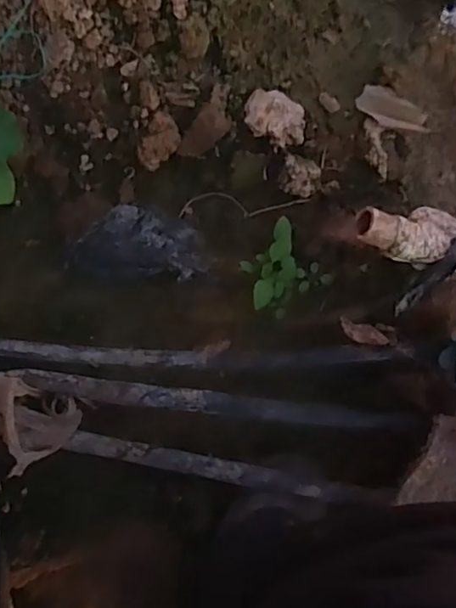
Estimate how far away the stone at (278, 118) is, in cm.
53.3
